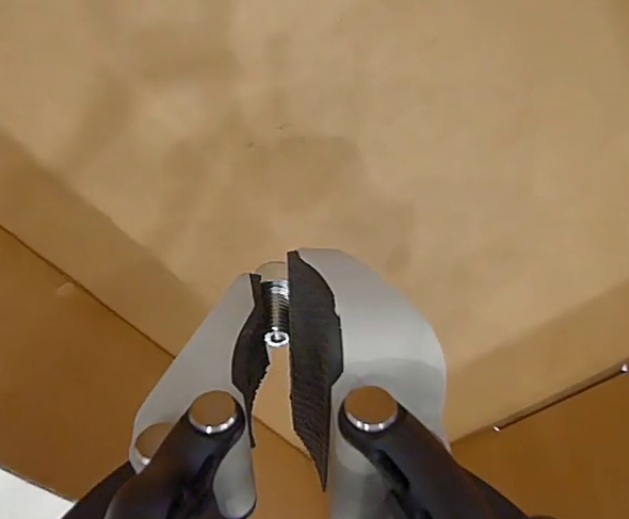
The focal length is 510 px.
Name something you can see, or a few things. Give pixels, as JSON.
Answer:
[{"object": "small bolt", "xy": [274, 312]}]

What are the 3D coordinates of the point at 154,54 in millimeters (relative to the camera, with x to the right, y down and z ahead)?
(-40, -49, 127)

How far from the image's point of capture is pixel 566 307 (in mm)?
179

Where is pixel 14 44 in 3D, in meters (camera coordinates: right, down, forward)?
(-0.071, -0.051, 0.123)

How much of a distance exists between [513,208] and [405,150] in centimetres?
4.0

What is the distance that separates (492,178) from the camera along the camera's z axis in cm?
15.0

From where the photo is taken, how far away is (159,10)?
12.1 centimetres

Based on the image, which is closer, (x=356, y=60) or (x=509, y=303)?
(x=356, y=60)

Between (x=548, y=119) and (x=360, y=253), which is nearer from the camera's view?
(x=548, y=119)

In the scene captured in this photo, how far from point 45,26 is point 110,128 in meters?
0.03

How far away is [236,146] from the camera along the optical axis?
14.1 cm

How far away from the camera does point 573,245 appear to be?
0.16 m

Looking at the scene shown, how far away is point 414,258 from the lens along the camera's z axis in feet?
0.54

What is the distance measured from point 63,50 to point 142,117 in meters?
0.02

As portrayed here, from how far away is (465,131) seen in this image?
142mm

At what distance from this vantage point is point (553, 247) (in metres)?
0.16

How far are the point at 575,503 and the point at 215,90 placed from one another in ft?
0.59

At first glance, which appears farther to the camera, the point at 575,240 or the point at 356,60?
the point at 575,240
